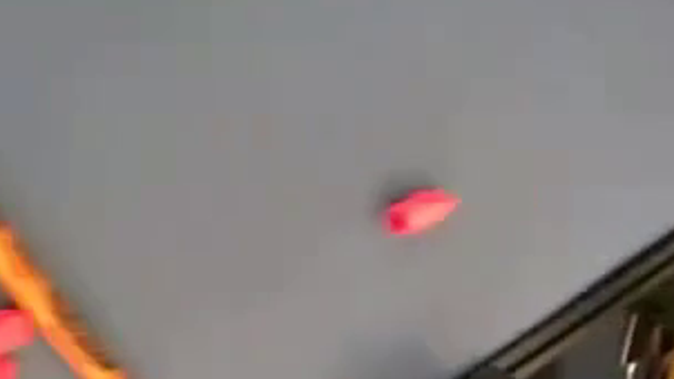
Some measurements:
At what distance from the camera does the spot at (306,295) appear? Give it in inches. Roughly 8.9 in.
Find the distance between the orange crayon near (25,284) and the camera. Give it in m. Roughly 0.163 m.
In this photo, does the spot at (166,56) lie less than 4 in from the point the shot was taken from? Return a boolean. False
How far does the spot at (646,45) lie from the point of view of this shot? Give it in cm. Roughly 30.6 cm.
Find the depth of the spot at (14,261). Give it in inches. Roughly 6.3 in.
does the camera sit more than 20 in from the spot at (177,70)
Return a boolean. False
